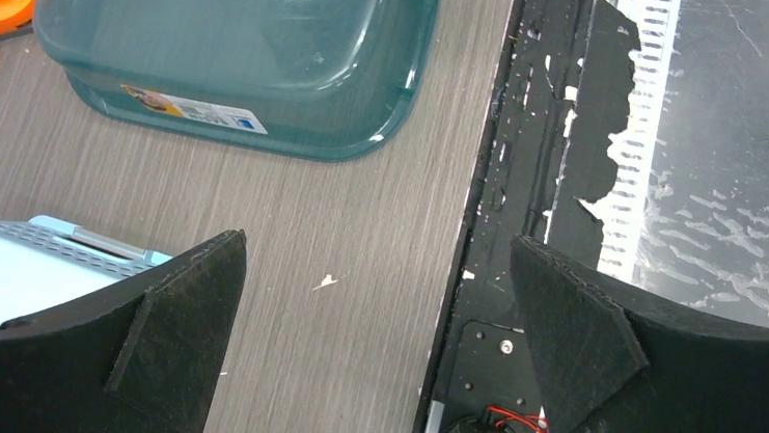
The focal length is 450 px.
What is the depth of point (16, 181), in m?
0.452
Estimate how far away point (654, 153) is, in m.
0.361
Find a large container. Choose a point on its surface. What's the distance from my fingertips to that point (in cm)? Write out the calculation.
Where the fingertips would meet: at (376, 240), depth ≈ 14.9 cm
Large container: at (236, 38), depth ≈ 34.5 cm
Ahead = object depth - fingertip depth = 34.5 - 14.9 = 19.6 cm
Right of the fingertips ≈ -11.1 cm
Down from the fingertips ≈ -13.2 cm
Distance = sqrt(ahead^2 + right^2 + down^2) = sqrt(19.6^2 + (-11.1)^2 + (-13.2)^2) = 26.1 cm
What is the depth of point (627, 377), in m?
0.077
